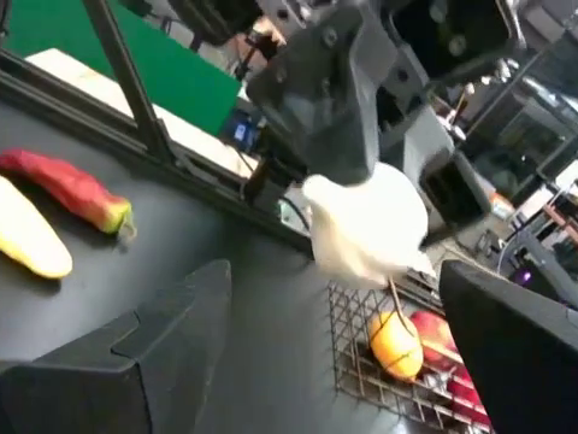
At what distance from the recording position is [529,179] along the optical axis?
4.136 m

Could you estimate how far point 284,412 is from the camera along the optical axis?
1.125ft

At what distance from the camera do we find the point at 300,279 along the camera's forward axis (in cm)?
50.2

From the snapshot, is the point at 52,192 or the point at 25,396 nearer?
the point at 25,396

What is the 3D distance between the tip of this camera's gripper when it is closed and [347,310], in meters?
0.418

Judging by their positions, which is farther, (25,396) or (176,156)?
(176,156)

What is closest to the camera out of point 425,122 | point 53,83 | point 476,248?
point 425,122

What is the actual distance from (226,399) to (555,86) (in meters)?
4.762

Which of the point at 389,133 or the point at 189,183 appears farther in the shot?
the point at 189,183

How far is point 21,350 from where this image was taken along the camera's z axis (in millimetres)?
268

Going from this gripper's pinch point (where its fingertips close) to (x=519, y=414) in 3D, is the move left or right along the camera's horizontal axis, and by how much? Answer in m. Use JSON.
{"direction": "right", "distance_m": 0.028}

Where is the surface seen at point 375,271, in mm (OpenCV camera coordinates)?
(23, 15, 105)

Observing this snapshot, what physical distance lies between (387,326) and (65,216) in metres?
0.352

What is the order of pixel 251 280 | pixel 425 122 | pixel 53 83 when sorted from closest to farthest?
pixel 425 122, pixel 251 280, pixel 53 83

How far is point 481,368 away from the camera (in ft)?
0.280

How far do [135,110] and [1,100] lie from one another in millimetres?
139

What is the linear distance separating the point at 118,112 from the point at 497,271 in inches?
141.05

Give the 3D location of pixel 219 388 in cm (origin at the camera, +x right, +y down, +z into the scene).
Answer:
(-5.7, 14.1, 32.6)

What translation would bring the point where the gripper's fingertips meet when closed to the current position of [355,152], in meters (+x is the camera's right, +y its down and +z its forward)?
(0.003, -0.037, 0.005)

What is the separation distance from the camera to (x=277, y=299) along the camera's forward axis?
0.450 m

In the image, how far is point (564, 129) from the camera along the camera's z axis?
12.766 feet

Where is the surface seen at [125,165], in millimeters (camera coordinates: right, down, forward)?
(-195, -62, 478)

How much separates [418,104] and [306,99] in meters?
0.062

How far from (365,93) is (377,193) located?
4.3 cm

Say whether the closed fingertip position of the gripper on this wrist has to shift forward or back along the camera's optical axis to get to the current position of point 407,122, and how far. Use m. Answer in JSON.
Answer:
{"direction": "forward", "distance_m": 0.072}

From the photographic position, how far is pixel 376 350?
1.466ft

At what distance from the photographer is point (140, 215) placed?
0.428 metres
